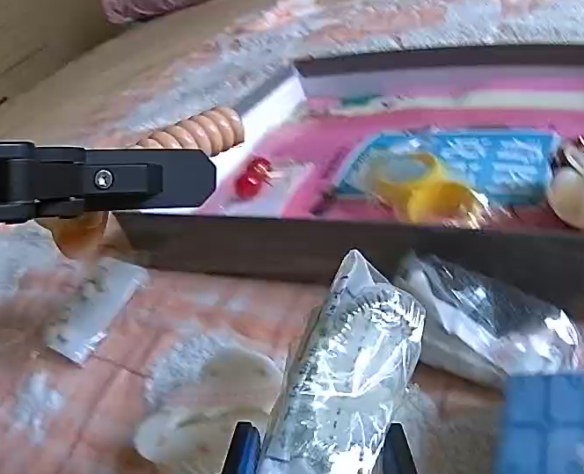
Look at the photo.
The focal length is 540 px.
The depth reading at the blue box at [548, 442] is 134mm.
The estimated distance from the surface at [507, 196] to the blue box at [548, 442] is 149mm.
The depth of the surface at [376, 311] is 124mm.
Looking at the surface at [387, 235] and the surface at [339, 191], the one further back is the surface at [339, 191].
